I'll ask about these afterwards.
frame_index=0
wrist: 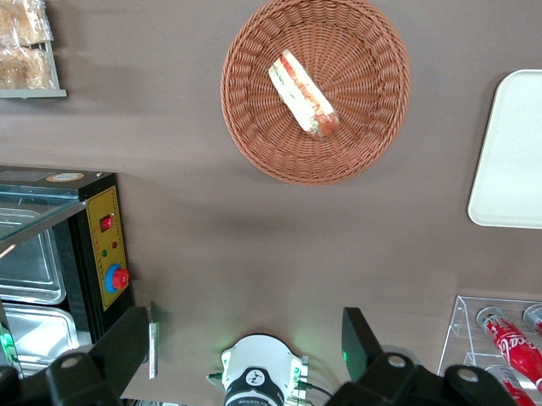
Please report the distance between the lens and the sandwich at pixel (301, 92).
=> 47.6 cm from the camera.
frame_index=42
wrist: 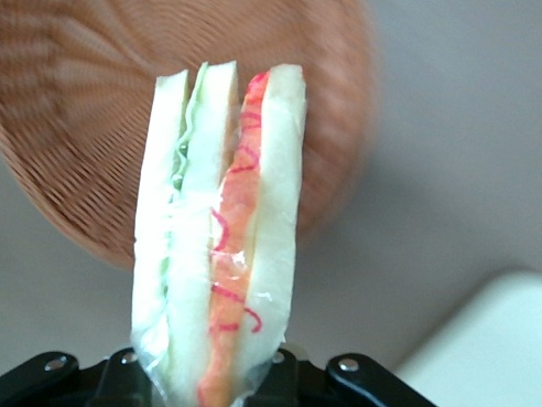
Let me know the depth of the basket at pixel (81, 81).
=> That's 34.6 cm.
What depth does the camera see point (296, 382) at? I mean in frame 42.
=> Estimated at 10.5 cm.
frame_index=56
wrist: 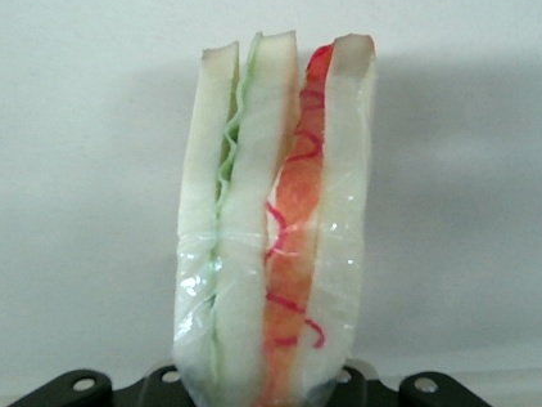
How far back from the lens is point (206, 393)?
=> 10.8 cm, roughly.
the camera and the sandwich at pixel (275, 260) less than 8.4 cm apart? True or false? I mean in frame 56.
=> False.
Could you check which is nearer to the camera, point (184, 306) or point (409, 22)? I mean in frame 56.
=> Point (184, 306).
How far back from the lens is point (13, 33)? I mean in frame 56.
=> Its depth is about 20.3 cm.
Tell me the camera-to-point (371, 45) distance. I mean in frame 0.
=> 51.8 cm or so.
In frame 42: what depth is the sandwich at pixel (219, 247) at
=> Around 11.0 cm.
